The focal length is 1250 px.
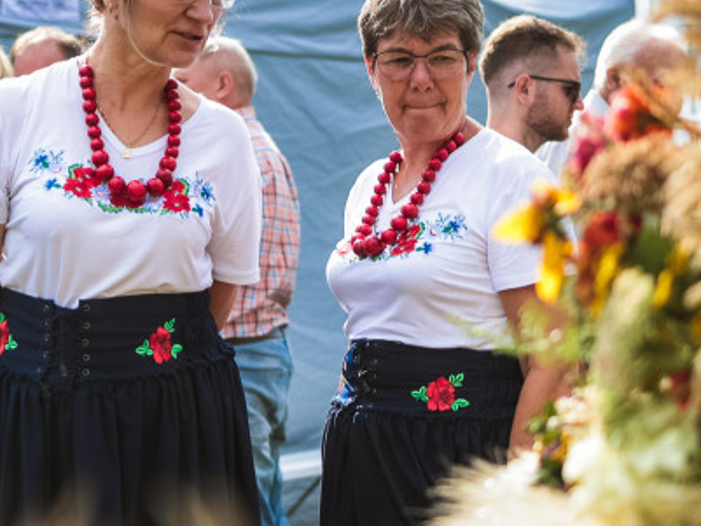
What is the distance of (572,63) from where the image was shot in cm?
391

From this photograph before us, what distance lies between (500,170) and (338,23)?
3.97 meters

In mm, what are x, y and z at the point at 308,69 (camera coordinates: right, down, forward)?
(-231, -1053, 6743)

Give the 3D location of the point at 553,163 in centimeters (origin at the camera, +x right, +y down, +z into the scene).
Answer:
(65, -32, 409)

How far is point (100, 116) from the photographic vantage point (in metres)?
2.52

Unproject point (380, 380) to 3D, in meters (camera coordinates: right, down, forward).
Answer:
(0.07, 0.27, 2.91)

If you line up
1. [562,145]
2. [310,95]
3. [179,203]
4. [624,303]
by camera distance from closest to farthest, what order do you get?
[624,303], [179,203], [562,145], [310,95]

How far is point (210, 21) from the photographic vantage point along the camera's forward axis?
2.50m

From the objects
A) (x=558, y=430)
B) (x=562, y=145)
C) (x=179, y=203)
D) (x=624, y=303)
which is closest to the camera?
(x=624, y=303)

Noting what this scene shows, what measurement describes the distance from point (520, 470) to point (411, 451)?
65.1 inches

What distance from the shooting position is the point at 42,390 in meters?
2.35

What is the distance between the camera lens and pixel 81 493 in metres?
2.27

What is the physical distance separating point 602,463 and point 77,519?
1.44 m

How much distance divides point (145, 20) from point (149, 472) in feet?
2.93

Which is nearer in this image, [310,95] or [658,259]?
[658,259]

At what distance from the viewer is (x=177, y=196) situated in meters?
2.49

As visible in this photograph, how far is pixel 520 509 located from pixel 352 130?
20.2 feet

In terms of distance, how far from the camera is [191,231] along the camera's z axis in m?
2.48

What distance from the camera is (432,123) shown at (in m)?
3.04

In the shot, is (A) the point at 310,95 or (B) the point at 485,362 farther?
(A) the point at 310,95

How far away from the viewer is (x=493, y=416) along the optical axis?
2830 millimetres

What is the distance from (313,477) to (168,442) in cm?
392

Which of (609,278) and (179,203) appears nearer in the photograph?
(609,278)
